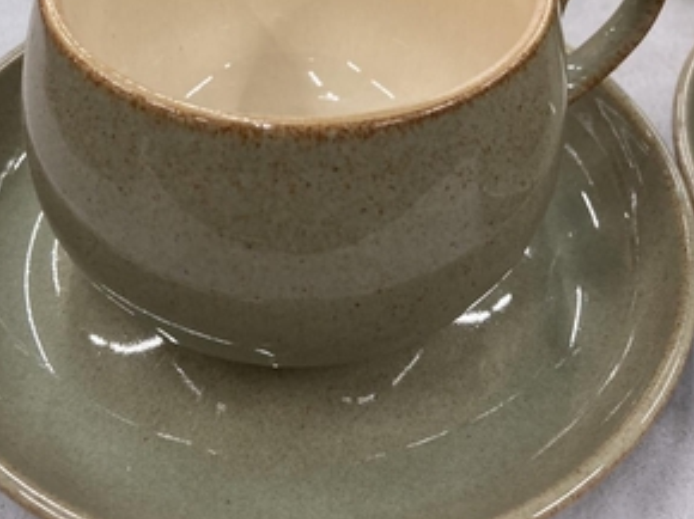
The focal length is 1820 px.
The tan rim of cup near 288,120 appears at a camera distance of 298mm.
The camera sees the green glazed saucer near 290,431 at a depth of 330mm.
